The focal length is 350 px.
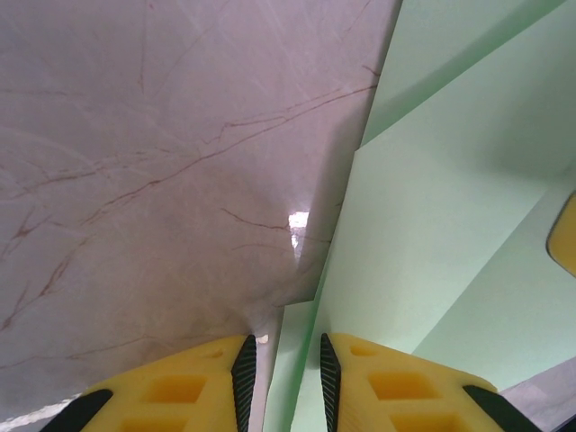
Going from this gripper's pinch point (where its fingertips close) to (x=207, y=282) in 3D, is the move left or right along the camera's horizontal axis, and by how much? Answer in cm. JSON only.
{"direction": "left", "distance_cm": 1.8}

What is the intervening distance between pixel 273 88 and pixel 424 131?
0.038 metres

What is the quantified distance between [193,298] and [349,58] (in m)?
0.061

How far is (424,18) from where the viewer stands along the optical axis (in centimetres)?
7.4

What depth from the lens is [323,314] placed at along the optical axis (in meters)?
0.094

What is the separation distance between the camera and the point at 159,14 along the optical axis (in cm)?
5.5

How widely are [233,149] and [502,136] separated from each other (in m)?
0.071

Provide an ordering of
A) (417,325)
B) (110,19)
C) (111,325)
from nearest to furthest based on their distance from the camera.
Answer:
(110,19)
(111,325)
(417,325)

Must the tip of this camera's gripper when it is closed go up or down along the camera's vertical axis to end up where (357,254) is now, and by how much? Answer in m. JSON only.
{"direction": "up", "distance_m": 0.026}

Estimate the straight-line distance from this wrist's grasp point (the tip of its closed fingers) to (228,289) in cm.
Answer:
2.5

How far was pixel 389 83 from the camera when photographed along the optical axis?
77 mm

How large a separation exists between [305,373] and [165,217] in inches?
2.57

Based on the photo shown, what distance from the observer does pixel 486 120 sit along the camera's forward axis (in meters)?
0.087

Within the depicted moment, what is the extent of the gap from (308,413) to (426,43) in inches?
4.22

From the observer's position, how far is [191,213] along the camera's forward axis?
7.0 cm

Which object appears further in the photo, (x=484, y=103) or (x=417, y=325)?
(x=417, y=325)

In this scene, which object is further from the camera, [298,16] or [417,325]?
[417,325]

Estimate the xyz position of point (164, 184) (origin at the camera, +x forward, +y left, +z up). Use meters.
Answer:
(0.066, 0.022, 0.006)

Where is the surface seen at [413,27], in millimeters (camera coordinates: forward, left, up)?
(74, -28, 40)

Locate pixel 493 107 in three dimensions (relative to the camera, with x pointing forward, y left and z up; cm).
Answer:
(8.7, -5.2, 2.7)

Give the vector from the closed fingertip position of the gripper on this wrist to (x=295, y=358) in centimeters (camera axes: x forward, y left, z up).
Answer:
(1.0, -0.3, -0.6)

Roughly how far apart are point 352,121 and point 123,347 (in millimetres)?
70

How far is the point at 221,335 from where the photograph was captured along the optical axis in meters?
0.087

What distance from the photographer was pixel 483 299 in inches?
5.24

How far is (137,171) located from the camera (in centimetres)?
6.3

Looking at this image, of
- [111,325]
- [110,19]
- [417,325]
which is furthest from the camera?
[417,325]

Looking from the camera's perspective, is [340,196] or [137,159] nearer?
[137,159]
